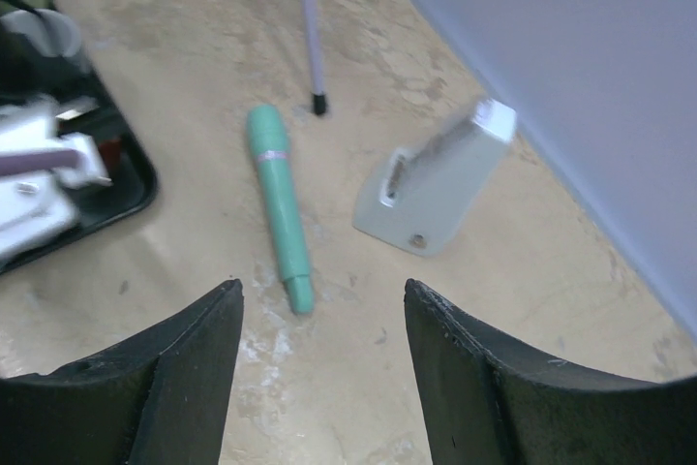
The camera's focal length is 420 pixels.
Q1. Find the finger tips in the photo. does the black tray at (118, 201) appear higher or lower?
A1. In the photo, the black tray at (118, 201) appears higher than the finger tips.

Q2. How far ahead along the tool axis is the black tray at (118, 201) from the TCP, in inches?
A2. Looking down the gripper's axis, the fingertips are behind the black tray at (118, 201) by 9.7 inches.

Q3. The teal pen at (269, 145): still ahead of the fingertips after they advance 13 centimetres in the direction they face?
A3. yes

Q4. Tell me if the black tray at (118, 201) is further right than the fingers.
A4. no

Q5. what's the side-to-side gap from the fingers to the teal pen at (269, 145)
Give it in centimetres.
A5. The off-center distance of the teal pen at (269, 145) from the gripper centerline is 6.1 centimetres left.

